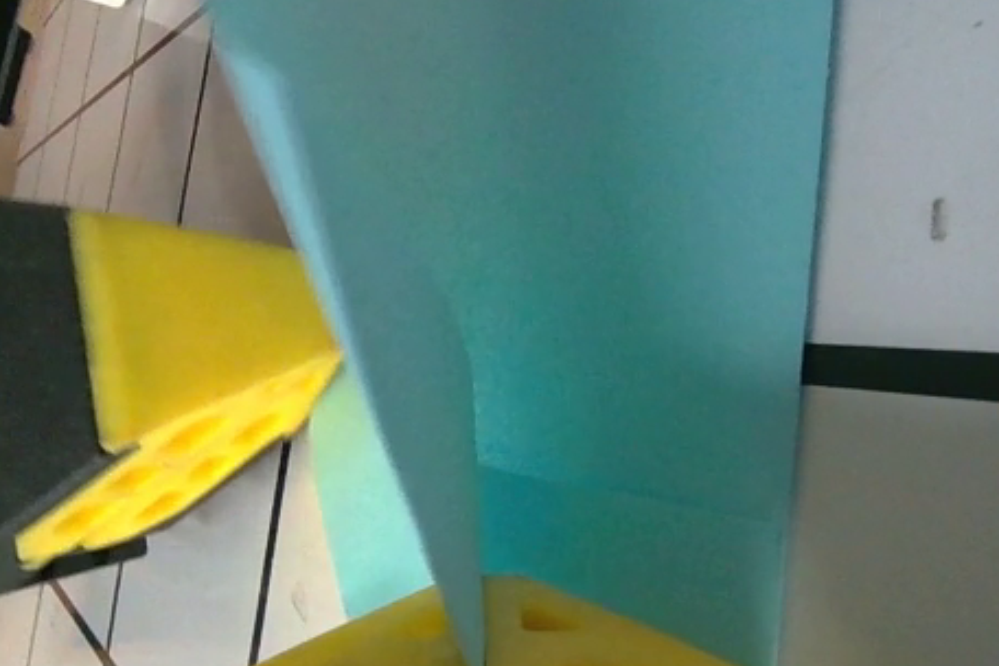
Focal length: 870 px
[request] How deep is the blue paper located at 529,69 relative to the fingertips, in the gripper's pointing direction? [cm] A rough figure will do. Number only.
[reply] 5
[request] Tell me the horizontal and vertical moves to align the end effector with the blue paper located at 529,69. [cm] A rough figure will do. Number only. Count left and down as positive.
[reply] [-1, -5]
